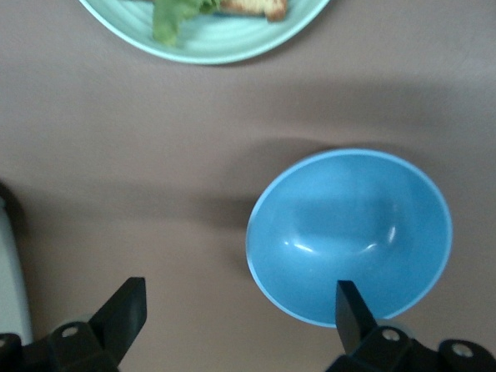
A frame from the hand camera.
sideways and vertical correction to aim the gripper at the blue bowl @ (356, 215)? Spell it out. right three inches; up one inch
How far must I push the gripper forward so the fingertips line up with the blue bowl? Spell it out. four inches
